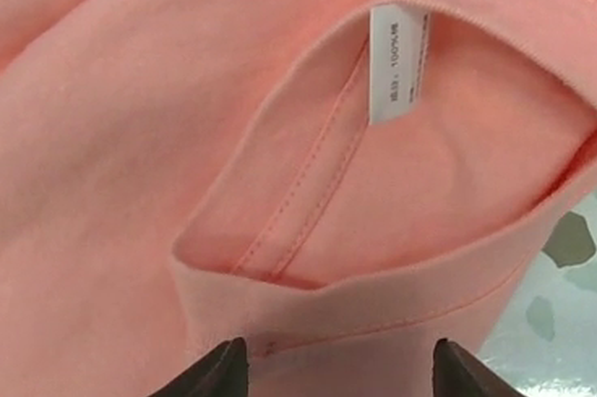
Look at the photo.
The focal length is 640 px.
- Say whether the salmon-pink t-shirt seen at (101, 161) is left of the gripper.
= yes
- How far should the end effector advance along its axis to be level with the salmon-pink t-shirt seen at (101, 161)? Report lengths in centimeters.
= 4.2
